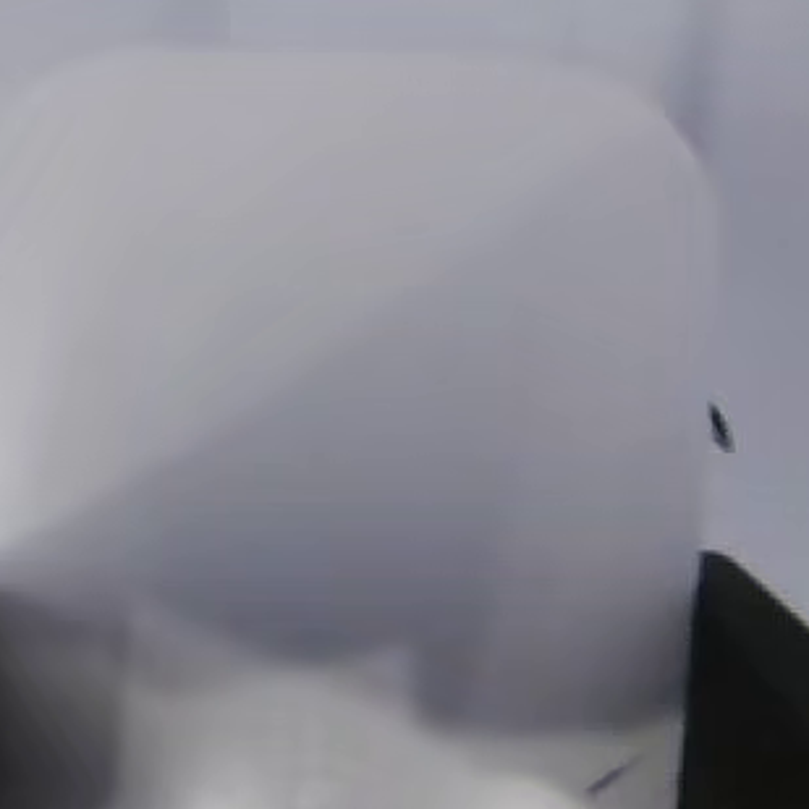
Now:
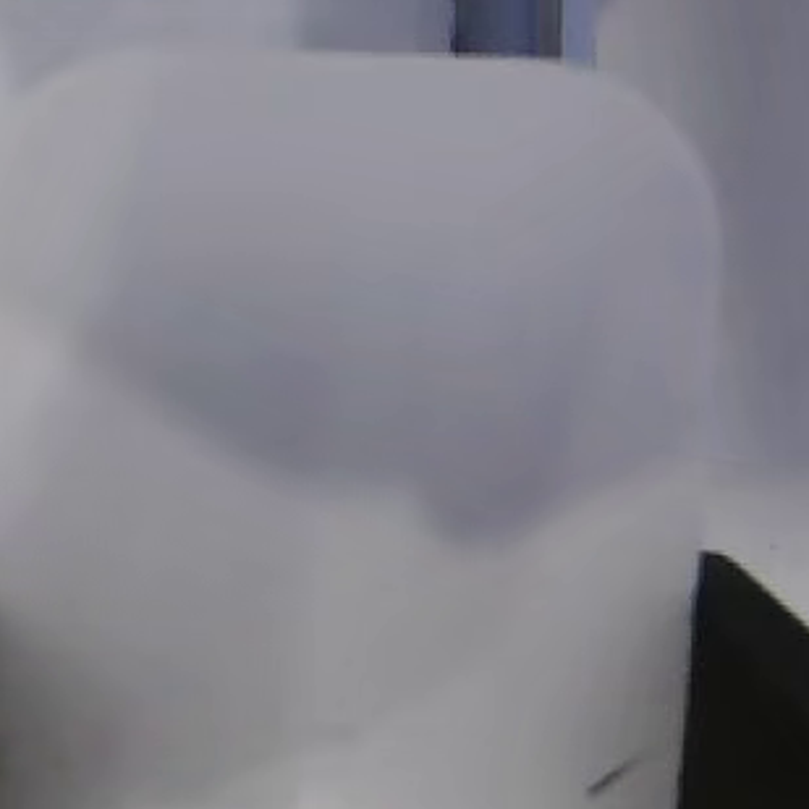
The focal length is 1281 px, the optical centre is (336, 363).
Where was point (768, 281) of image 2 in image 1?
out of view
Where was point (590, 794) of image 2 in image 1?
moved
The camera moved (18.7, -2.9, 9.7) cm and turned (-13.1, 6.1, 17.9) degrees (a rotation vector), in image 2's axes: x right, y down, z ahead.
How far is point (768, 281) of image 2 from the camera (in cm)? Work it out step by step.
In image 1: out of view, so can't triangulate
Estimated depth ≈ 19.3 cm
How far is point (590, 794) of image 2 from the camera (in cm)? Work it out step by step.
In image 1: it moved, so can't triangulate
Estimated depth ≈ 11.6 cm
